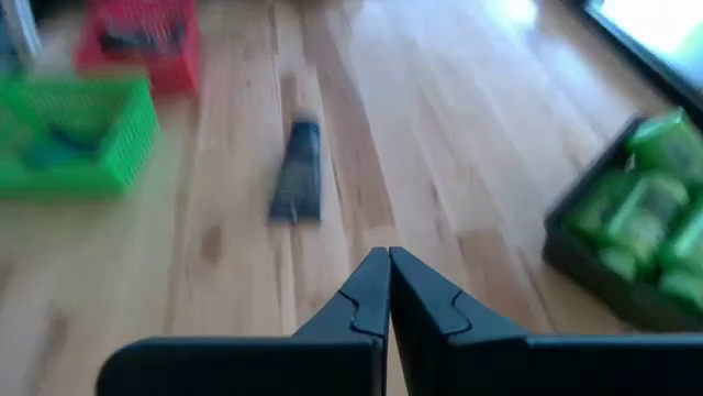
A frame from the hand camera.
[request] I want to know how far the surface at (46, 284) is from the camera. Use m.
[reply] 0.271 meters
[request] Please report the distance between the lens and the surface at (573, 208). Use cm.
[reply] 26.5 centimeters
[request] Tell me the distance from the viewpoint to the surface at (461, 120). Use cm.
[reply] 36.9 centimeters
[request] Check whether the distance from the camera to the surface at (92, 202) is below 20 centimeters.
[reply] no
